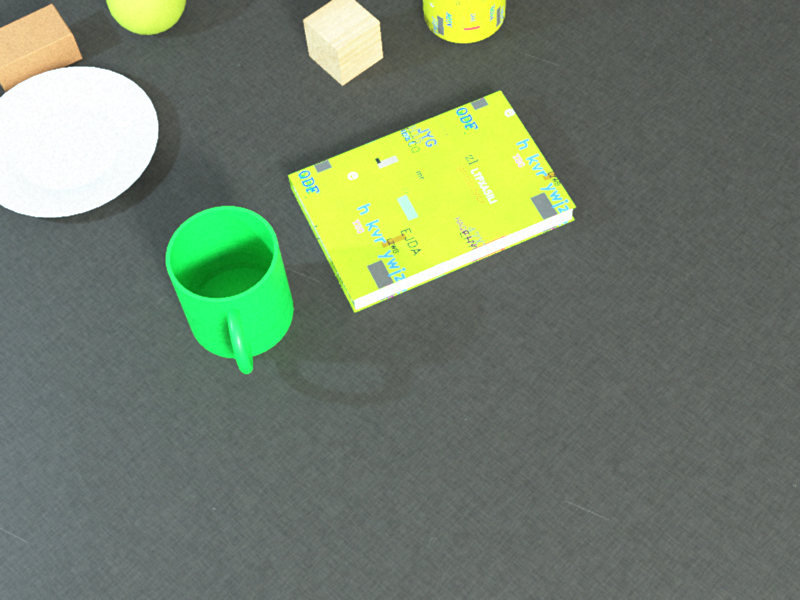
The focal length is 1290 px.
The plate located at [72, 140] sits 117.2cm from the camera.
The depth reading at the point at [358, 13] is 117.0cm.
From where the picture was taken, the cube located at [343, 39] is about 115.5cm away.
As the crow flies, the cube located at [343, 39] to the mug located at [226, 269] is 23.9cm.
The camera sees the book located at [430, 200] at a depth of 109.8cm.
